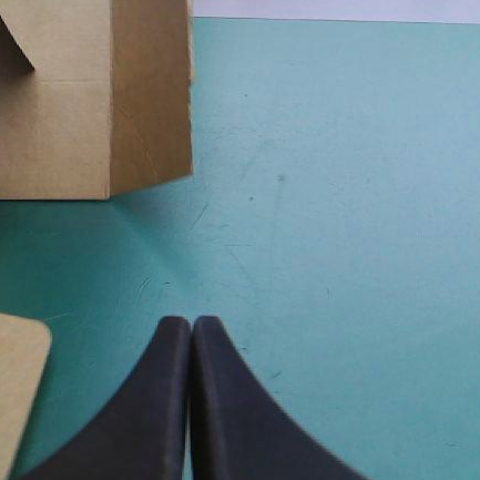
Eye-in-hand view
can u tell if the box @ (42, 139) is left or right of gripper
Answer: left
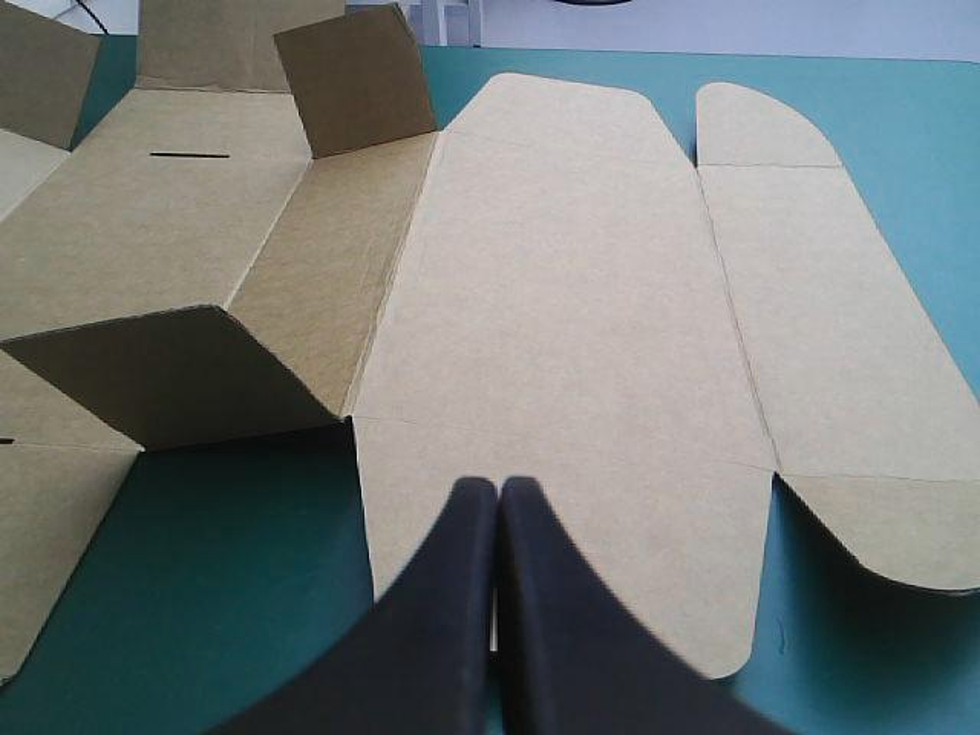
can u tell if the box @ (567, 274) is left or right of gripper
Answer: right
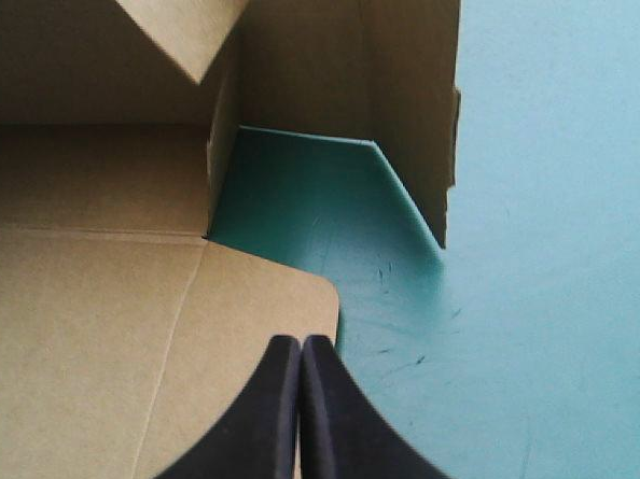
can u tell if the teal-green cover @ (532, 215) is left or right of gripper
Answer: right
